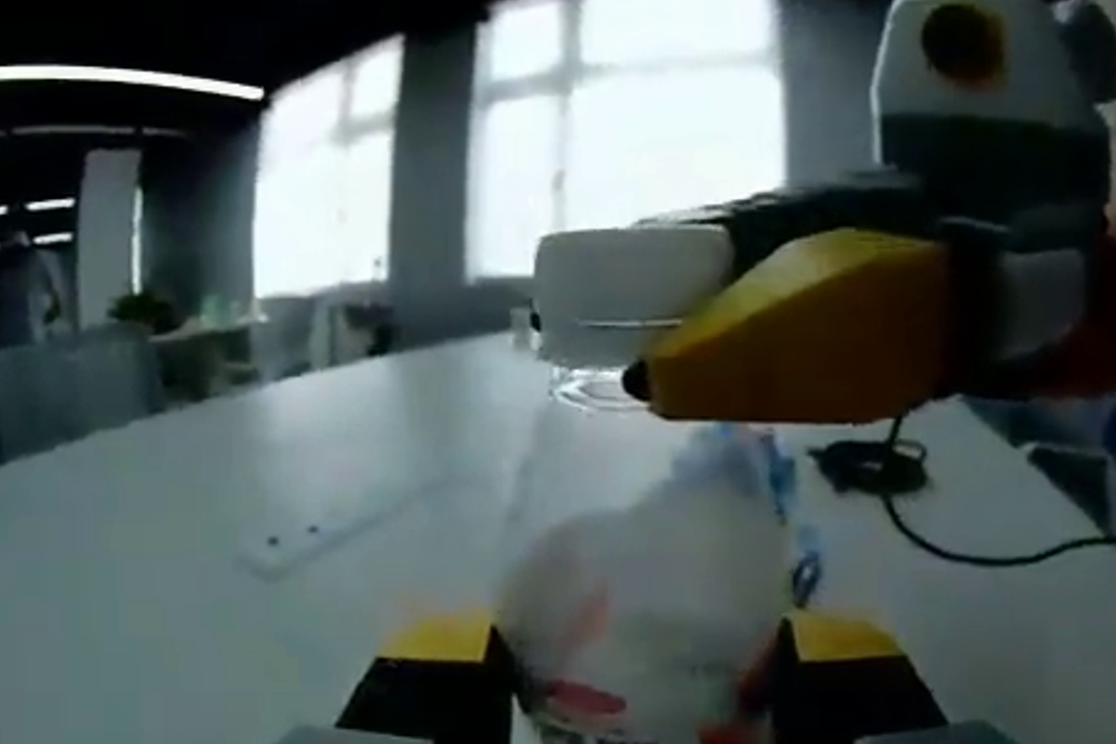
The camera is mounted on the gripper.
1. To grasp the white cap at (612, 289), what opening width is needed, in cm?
1.8 cm
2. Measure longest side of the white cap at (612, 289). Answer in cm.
2.7 cm
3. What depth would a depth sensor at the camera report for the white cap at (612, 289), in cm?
7.1 cm
